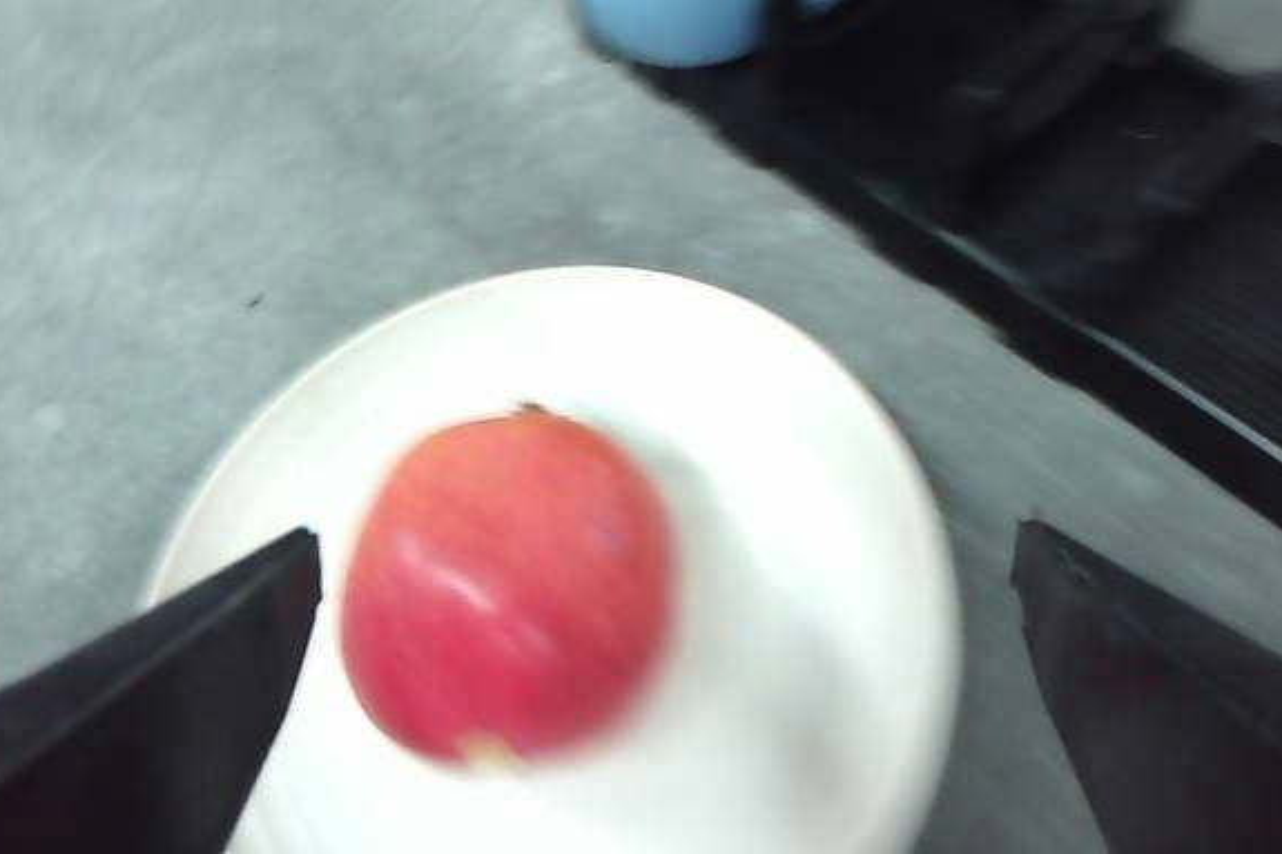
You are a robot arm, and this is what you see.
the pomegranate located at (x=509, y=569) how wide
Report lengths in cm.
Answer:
6.9 cm.
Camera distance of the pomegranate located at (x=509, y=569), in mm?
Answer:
203 mm.
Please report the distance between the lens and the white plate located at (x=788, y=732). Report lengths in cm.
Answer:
24.3 cm.
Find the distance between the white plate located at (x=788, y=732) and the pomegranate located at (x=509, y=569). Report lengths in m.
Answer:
0.088 m.
